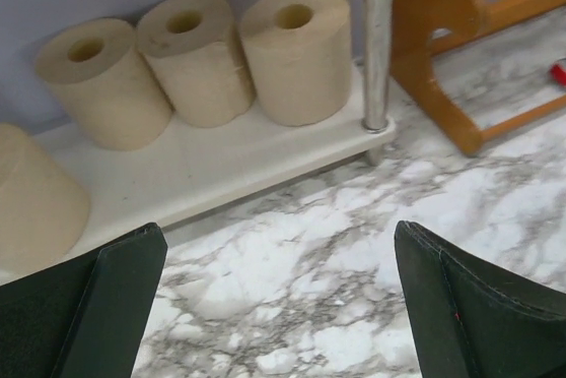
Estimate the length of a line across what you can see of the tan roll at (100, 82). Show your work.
Actual span ≈ 14.8 cm
Edge pixels: (74, 26), (131, 149)
Span in the image = √((131 − 74)² + (149 − 26)²) = 136 px
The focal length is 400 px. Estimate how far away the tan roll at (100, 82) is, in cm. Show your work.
Depth = focal length × actual span / span in the image = 400 × 14.8 / 136 = 43.5 cm
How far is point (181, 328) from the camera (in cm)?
41.5
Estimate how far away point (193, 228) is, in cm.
48.0
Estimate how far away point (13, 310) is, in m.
0.071
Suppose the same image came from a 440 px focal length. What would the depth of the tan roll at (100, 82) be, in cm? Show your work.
Depth = focal length × actual span / span in the image = 440 × 14.8 / 136 = 47.9 cm
